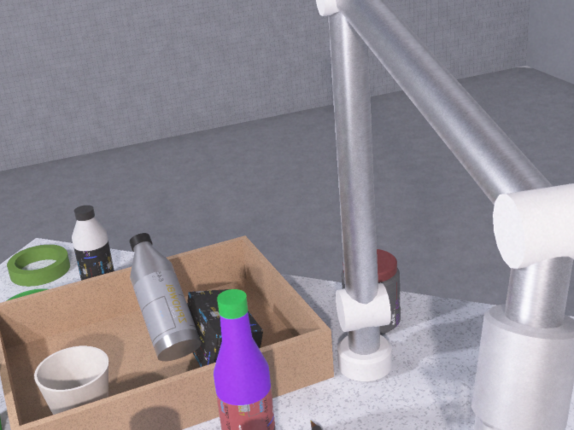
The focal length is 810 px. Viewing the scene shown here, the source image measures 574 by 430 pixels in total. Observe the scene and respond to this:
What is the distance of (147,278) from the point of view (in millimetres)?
1076

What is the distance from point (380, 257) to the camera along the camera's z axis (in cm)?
113.5

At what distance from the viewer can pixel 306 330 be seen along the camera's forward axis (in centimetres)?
109.3

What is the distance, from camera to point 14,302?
1.15 m

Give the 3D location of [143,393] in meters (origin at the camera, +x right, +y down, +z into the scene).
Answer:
(-0.170, 0.211, 0.951)

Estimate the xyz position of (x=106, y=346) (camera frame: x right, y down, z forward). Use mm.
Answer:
(-261, 190, 1161)

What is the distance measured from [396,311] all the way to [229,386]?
1.200 feet

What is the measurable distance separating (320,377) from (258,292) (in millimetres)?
240

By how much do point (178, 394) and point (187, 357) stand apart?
152 millimetres

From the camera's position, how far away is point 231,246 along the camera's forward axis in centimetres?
126.7

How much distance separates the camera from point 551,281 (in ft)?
1.86

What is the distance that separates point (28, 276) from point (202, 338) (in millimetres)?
414

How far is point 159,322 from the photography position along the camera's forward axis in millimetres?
1049

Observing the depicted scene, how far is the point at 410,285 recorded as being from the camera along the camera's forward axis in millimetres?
2951

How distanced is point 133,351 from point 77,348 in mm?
128

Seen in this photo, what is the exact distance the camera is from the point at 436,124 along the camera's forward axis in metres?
0.67

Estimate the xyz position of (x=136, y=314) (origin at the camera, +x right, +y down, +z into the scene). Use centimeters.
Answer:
(-23.1, 15.2, 123.2)
